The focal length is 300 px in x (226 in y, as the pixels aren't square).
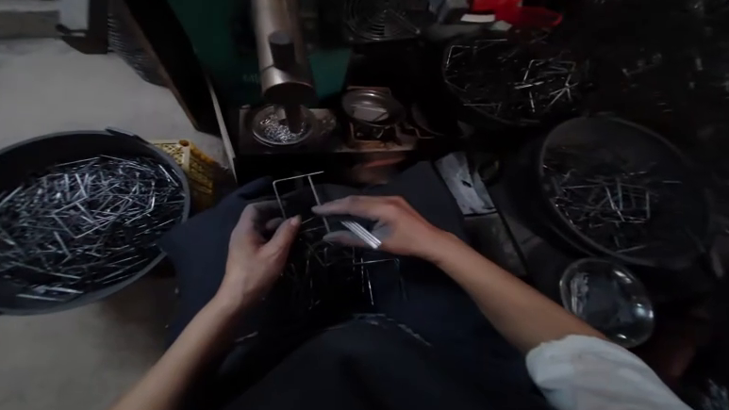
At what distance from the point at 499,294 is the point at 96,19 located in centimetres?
54.9

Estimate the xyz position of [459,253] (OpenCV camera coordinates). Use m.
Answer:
(0.099, 0.064, 0.347)

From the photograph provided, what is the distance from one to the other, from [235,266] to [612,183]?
76.0cm

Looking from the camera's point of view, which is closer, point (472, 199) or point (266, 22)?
point (266, 22)

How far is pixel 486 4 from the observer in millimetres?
601

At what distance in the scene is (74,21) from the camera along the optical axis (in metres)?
0.211

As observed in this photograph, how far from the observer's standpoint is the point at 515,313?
35.8 centimetres

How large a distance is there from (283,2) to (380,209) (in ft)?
0.885

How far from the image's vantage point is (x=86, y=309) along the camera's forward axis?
84.0 centimetres

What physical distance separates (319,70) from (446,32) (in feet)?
1.259

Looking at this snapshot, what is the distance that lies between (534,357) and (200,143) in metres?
1.083

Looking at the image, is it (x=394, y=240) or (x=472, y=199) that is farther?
(x=472, y=199)

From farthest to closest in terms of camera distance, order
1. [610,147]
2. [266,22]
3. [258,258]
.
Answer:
[610,147], [258,258], [266,22]

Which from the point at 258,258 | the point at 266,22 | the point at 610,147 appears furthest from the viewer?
the point at 610,147

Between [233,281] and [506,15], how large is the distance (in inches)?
35.14

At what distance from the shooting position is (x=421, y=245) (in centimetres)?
33.6

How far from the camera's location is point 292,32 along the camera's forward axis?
0.649ft

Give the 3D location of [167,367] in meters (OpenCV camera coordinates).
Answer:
(-0.180, 0.189, 0.300)

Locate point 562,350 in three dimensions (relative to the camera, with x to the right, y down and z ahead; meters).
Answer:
(0.182, 0.173, 0.340)

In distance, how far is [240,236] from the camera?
1.049ft

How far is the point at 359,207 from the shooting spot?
0.329m

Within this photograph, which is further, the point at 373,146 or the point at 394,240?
the point at 373,146

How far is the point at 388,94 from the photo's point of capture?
2.663 ft
